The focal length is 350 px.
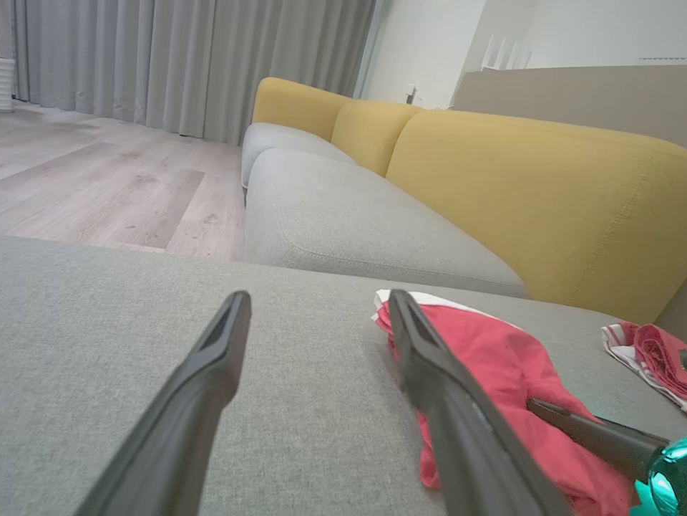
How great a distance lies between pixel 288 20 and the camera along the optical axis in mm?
3102

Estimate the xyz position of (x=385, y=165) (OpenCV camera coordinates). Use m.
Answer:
(0.198, -0.443, 1.732)

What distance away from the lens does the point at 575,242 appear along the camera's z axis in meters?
0.742

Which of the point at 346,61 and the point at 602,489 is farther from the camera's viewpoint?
the point at 346,61

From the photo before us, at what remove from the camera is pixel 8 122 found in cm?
206.1

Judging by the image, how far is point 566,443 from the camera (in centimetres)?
22.0

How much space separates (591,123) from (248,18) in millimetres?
2987

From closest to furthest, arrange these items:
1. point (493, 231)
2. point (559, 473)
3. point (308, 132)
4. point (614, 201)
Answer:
point (559, 473), point (614, 201), point (493, 231), point (308, 132)

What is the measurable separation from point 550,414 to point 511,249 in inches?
27.45

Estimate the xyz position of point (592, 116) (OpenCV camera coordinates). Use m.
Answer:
(0.745, -0.423, 1.097)

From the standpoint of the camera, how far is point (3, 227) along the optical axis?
0.968 m

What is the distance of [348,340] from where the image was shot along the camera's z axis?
0.293 metres

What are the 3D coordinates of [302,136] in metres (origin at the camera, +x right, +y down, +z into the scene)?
(-0.256, -0.743, 2.164)

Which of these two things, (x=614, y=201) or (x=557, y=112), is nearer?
(x=614, y=201)

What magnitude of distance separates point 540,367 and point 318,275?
246 millimetres

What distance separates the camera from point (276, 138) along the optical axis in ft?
5.884

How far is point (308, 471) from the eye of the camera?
179 mm

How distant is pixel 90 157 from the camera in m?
1.848

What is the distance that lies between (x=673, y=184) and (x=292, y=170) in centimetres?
87.5

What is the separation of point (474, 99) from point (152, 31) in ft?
9.128

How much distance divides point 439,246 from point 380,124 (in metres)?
1.262

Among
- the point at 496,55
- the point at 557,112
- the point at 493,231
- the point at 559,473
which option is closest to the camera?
the point at 559,473

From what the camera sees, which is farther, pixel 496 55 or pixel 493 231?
pixel 496 55
